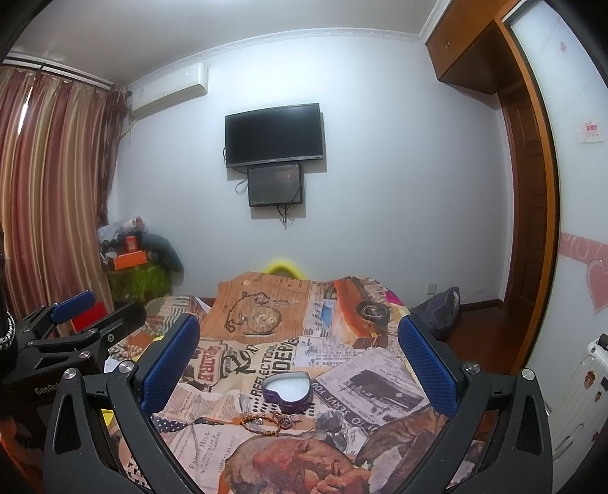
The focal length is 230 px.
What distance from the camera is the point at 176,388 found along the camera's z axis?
39.6 cm

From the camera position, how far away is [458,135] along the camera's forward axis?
140.2cm

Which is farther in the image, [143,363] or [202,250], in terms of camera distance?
[202,250]

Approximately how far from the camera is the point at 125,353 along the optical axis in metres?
0.721

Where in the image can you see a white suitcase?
(585, 380)

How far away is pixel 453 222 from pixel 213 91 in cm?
227.2

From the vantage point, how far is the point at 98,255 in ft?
4.822

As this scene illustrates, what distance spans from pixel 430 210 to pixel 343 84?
1.187m

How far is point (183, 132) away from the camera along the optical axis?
1684 mm

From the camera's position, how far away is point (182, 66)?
4.987ft

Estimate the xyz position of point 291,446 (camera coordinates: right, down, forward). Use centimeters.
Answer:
(-0.6, 28.8, 25.7)

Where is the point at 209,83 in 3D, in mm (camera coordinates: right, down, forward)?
(-762, -1471, 1570)

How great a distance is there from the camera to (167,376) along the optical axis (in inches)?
3.10

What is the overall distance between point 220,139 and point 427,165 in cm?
162.9

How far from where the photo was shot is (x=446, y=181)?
4.921 feet

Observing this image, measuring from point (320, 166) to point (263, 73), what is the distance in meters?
0.957

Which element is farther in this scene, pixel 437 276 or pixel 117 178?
pixel 117 178

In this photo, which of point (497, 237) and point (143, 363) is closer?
point (143, 363)

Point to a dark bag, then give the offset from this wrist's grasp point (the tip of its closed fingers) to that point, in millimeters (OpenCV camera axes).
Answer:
[441,308], offset (1032, 368, 1275)
